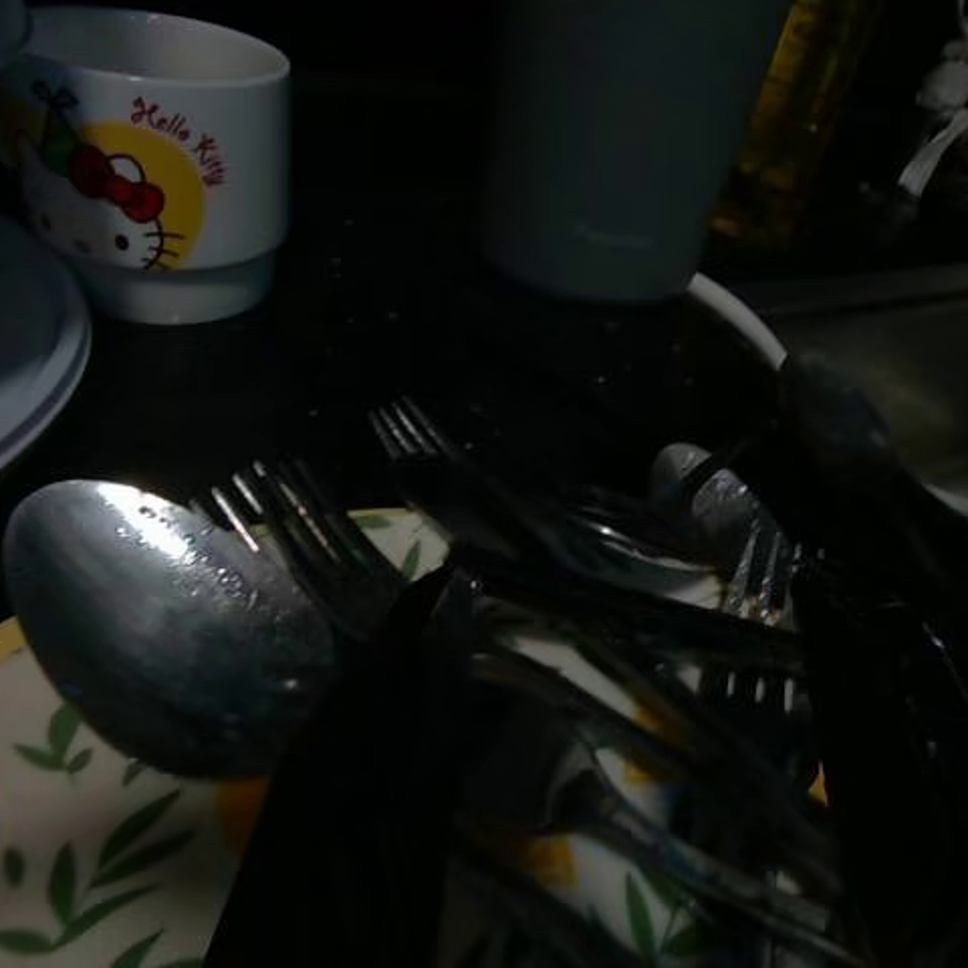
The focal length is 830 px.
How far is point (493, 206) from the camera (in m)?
0.350
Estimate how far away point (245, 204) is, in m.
0.253
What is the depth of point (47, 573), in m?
0.134
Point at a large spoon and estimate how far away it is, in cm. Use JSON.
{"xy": [166, 618], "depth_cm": 13.4}
